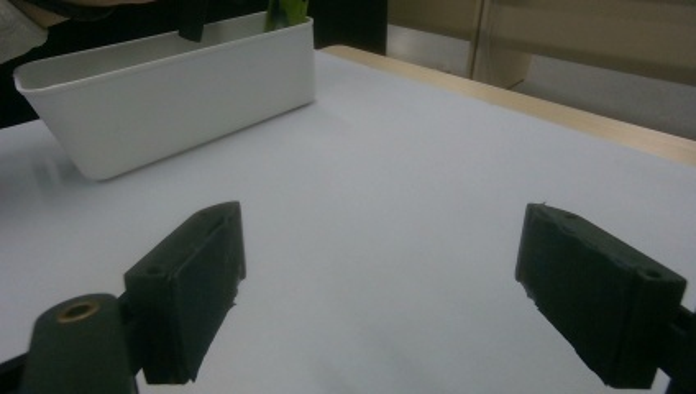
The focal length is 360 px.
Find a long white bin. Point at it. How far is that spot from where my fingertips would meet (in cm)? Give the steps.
Where the fingertips would meet: pixel (375, 217), depth ≈ 11.2 cm
Long white bin: pixel (137, 99), depth ≈ 31.8 cm
Ahead = object depth - fingertip depth = 31.8 - 11.2 = 20.6 cm
Right of the fingertips ≈ -19.8 cm
Down from the fingertips ≈ -9.4 cm
Straight-line distance = sqrt(ahead^2 + right^2 + down^2) = sqrt(20.6^2 + (-19.8)^2 + (-9.4)^2) = 30.1 cm
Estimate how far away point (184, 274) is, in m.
0.064
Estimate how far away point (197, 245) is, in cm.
7.0
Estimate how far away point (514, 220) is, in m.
0.268
